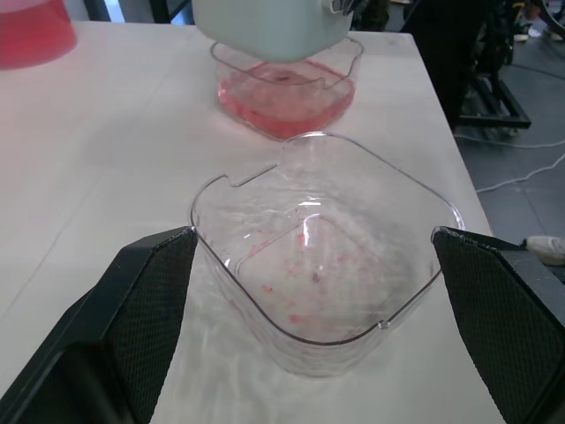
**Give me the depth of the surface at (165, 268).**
3.1 in

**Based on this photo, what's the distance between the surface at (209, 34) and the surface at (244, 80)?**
2.3 in

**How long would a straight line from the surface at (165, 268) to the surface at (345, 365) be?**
7.6 in

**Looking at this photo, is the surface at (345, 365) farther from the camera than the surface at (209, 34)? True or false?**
False

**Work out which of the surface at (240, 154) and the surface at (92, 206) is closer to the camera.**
The surface at (92, 206)

